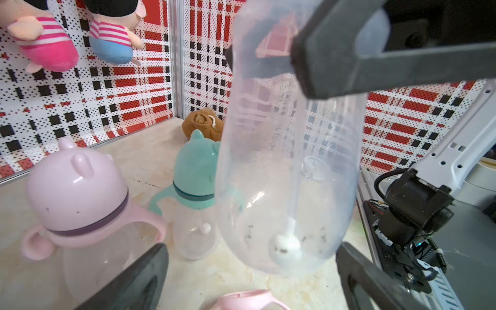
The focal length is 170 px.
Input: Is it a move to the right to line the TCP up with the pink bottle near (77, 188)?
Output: no
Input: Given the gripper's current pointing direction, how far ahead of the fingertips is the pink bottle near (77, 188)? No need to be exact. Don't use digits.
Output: fifty-five millimetres
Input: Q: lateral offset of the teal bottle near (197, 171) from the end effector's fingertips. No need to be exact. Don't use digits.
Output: left: sixty-three millimetres
